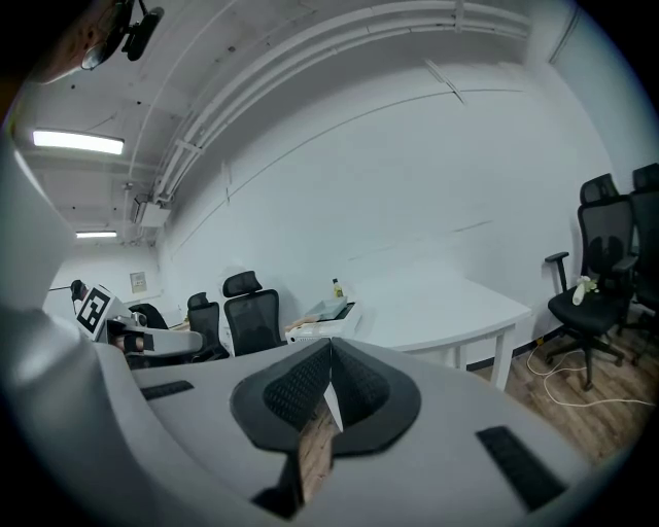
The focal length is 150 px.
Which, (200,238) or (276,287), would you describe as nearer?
(276,287)

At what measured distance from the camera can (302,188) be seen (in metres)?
1.283

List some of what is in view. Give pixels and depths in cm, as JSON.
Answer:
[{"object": "pan", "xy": [335, 310], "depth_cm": 66.9}]

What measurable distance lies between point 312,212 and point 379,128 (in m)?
0.892

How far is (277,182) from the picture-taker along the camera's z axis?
1.393 m

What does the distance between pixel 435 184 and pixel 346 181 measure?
0.647m

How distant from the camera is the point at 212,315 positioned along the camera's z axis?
1509mm

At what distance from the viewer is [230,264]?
1795 millimetres

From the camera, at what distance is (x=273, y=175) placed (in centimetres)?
140.8

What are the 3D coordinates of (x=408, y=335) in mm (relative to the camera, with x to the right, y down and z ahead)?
(278, 262, 485)

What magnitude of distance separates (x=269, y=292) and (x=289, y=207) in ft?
2.640

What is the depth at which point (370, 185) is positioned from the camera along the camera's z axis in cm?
105.1

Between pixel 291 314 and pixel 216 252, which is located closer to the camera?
pixel 291 314

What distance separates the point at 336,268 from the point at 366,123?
1.241m

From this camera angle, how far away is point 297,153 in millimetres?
1279

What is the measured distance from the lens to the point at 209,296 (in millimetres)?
2139

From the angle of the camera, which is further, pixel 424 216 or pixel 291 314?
pixel 291 314

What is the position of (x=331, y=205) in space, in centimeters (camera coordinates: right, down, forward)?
(0.7, -44.9, 118.6)
